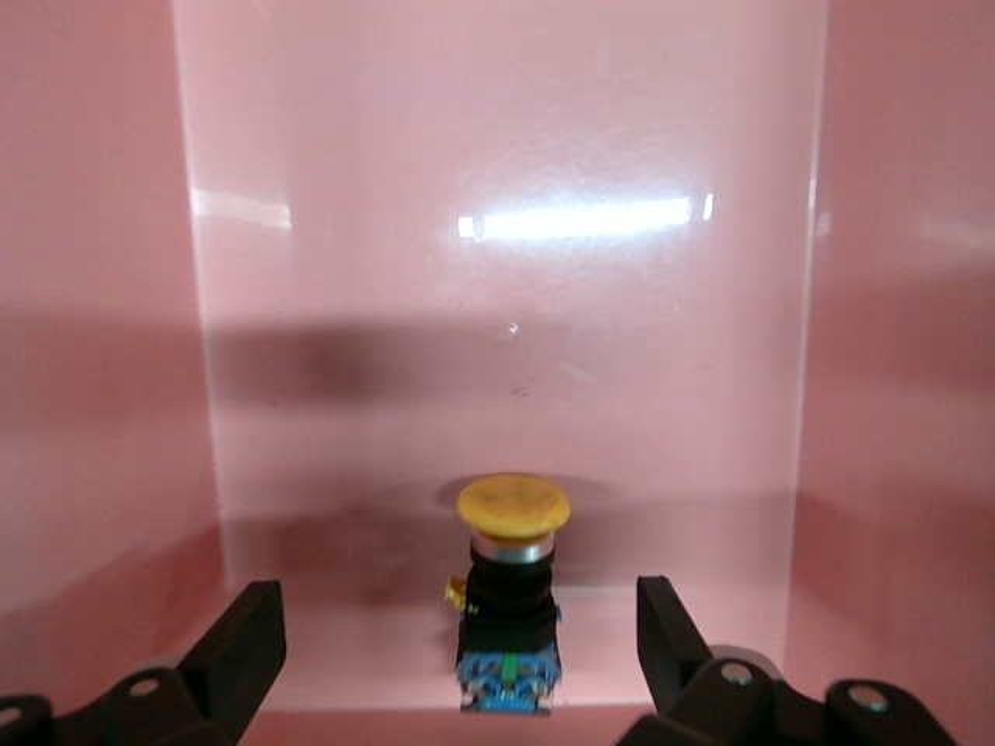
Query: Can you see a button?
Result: yes
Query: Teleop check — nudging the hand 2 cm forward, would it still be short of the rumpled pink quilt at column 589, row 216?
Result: I don't see any rumpled pink quilt in this image.
